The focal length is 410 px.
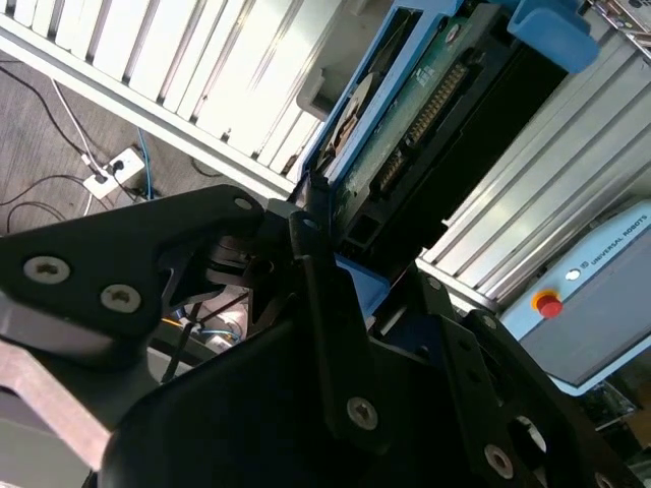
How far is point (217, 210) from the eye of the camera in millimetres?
102

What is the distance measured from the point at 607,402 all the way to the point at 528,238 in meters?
1.849

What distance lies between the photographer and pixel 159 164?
138.1 centimetres

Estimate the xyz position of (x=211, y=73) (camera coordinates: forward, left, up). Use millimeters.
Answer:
(433, 121, 182)

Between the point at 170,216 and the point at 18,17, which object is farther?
the point at 18,17

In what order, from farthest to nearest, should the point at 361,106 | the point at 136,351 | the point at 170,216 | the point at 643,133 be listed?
the point at 643,133, the point at 361,106, the point at 170,216, the point at 136,351

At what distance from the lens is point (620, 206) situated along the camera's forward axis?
50.0 centimetres

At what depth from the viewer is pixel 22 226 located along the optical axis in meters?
1.522

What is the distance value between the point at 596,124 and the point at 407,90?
43.7 cm

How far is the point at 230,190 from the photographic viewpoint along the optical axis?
11.2 cm

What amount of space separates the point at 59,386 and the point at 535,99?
11.9 centimetres

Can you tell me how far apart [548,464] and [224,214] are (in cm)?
9.4

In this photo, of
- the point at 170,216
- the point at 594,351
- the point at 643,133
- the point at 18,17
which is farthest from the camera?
the point at 594,351

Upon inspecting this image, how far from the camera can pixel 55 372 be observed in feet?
0.201

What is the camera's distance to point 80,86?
438mm

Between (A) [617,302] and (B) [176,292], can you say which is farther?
(A) [617,302]

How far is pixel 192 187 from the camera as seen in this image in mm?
1426

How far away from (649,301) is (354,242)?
616 millimetres

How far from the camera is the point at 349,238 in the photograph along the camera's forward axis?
0.128 metres

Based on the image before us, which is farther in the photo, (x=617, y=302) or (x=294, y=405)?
(x=617, y=302)

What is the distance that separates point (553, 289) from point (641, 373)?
1873 mm

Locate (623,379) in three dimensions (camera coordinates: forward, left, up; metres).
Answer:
(1.892, -1.420, -0.653)

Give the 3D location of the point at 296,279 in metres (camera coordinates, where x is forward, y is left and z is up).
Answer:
(0.095, 0.006, -0.009)
